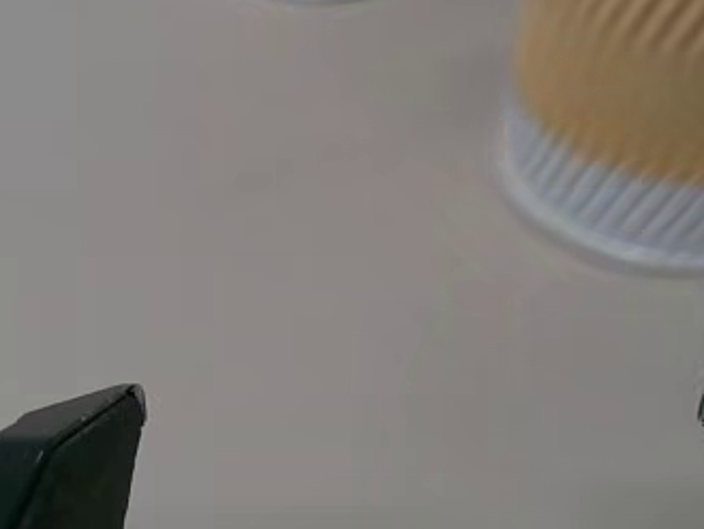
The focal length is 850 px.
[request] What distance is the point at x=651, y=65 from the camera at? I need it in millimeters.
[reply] 148 mm
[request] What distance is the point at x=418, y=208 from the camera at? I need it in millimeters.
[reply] 177 mm
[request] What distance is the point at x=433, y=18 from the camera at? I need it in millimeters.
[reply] 216 mm
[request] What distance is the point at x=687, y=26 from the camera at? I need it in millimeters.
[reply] 141 mm
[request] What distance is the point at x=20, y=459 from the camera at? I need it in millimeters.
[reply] 71 mm
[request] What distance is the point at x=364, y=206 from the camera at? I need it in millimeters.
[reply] 179 mm
